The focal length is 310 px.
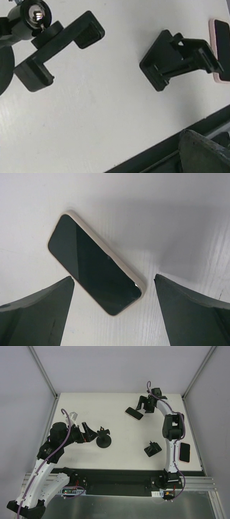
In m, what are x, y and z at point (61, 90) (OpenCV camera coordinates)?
(-0.077, 0.006, 0.437)

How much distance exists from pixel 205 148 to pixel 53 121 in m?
0.328

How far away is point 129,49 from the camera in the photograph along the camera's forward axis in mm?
543

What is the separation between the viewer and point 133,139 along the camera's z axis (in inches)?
20.53

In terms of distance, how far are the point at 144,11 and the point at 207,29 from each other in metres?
0.211

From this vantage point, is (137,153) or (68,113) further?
(137,153)

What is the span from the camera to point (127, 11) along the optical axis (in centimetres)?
55.3

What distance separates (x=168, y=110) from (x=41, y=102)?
0.891 feet

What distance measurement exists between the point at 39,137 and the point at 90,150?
8.9 cm

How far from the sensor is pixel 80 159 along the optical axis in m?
0.443

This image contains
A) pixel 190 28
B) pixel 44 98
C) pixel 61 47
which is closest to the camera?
pixel 61 47

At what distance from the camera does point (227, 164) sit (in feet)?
0.326

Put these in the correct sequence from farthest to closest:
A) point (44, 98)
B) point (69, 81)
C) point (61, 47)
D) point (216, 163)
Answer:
point (69, 81), point (44, 98), point (61, 47), point (216, 163)

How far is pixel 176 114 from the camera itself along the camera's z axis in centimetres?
60.8

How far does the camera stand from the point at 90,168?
1.486 ft

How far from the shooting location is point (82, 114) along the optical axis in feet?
1.494

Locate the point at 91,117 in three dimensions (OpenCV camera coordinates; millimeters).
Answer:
(-37, 47, 467)

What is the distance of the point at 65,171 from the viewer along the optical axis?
423 millimetres

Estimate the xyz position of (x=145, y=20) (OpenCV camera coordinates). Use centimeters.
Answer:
(5.6, -12.2, 58.3)

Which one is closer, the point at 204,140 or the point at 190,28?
the point at 204,140

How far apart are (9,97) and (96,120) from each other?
0.479 ft

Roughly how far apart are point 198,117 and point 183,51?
0.175 meters

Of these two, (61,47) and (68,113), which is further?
(68,113)
